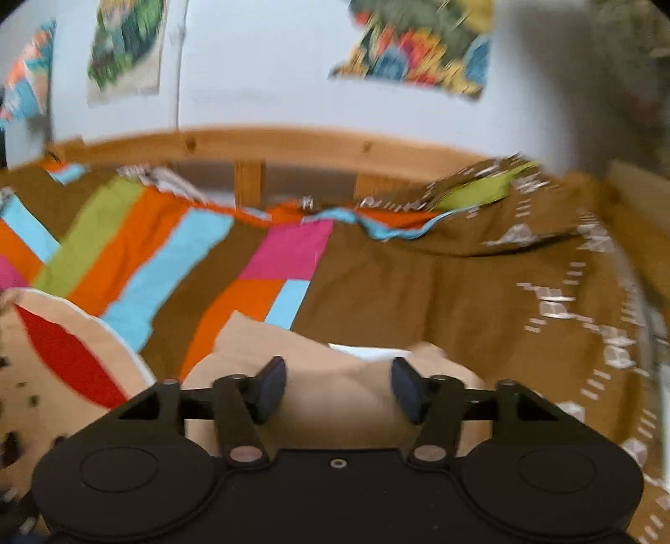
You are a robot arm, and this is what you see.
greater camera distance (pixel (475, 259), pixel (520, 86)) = Pixel (520, 86)
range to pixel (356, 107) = 44 cm
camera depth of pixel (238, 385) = 9 cm
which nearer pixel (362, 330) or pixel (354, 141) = Pixel (362, 330)
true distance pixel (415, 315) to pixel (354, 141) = 26 cm
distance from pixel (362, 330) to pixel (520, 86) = 45 cm
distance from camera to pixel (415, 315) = 27 cm
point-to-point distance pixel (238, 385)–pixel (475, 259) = 26 cm
